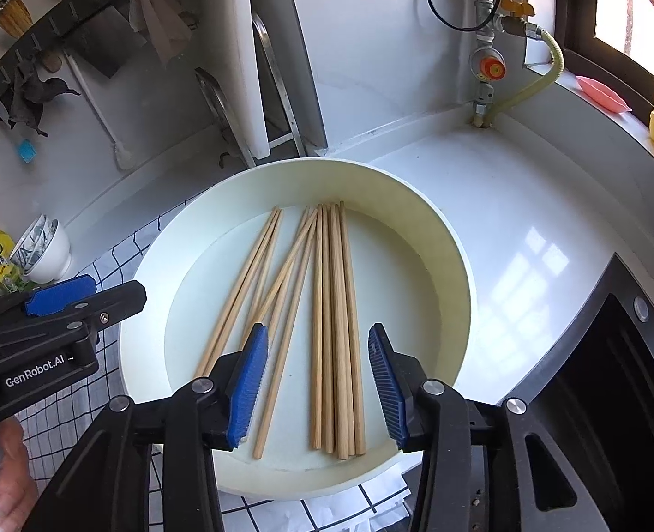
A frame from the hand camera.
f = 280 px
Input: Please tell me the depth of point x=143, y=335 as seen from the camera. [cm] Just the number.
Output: 22.1
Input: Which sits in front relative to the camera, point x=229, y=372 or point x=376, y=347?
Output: point x=229, y=372
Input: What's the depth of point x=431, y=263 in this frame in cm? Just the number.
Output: 23.5
